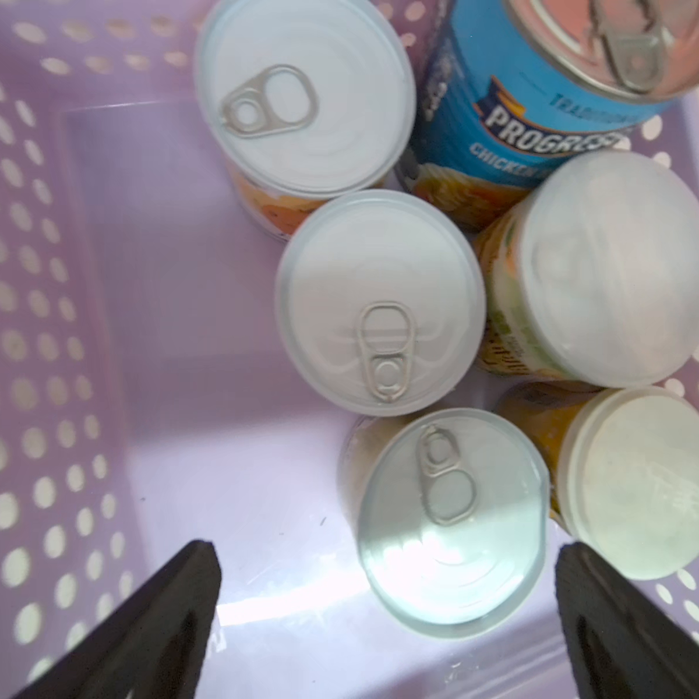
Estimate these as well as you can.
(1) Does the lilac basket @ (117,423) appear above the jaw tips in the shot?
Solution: Yes.
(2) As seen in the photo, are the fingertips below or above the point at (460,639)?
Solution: In the photo, the fingertips are above the point at (460,639).
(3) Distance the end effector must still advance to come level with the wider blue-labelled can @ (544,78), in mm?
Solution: 65 mm forward.
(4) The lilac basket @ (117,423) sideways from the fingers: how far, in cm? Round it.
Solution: Around 12 cm to the left.
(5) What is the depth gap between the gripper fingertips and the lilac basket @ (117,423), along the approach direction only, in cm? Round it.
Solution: That'd be 8 cm.
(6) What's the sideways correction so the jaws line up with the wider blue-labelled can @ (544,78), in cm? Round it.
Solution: I'd say 4 cm to the right.
